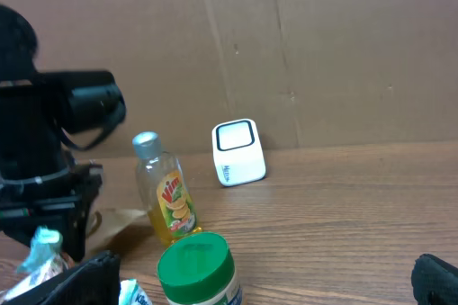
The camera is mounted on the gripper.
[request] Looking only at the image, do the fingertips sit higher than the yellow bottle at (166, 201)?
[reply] no
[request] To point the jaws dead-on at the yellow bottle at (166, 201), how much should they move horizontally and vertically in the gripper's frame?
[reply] left 14cm and down 13cm
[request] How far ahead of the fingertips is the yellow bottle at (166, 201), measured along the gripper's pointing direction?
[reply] 24cm
